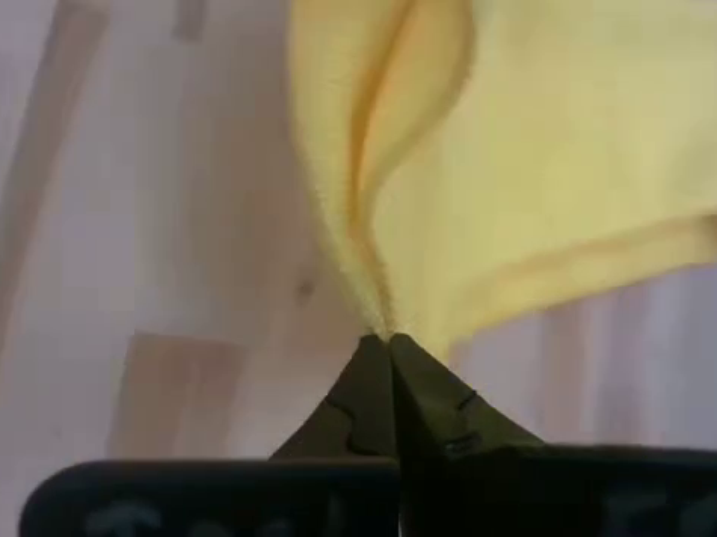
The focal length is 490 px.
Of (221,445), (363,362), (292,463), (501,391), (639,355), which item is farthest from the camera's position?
(639,355)

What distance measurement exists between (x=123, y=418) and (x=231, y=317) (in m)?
0.044

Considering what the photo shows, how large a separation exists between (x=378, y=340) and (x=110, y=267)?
9.0cm

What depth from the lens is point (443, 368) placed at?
8.7 centimetres

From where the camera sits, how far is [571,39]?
0.233 meters

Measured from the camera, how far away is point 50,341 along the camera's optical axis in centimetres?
13.5

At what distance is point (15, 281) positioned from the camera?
0.132m

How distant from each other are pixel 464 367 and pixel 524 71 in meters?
0.130

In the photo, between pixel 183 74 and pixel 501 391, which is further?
pixel 501 391

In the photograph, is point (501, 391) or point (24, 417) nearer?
point (24, 417)

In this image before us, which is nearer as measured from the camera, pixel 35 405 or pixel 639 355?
pixel 35 405

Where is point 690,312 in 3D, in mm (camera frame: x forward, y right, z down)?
(269, 176, 24)

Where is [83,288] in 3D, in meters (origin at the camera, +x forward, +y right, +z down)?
(0.140, -0.082, 0.006)

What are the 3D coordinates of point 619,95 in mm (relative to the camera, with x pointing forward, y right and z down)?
(245, 127, -84)

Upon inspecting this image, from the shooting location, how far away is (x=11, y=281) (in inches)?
5.18

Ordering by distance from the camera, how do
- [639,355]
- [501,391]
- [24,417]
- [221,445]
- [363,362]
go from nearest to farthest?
[363,362] → [24,417] → [221,445] → [501,391] → [639,355]

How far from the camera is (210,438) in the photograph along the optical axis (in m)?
0.154

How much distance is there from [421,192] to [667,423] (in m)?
0.188

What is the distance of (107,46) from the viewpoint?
14.7 centimetres

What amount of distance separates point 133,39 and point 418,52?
0.099 metres

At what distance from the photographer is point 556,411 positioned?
0.222m

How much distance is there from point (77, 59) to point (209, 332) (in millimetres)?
93

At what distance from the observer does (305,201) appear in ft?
0.572
